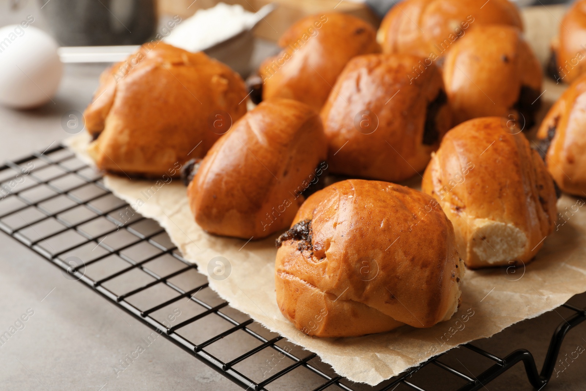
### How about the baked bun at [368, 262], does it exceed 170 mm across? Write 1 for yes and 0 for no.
0

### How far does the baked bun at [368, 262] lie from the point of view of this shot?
~38.4 cm

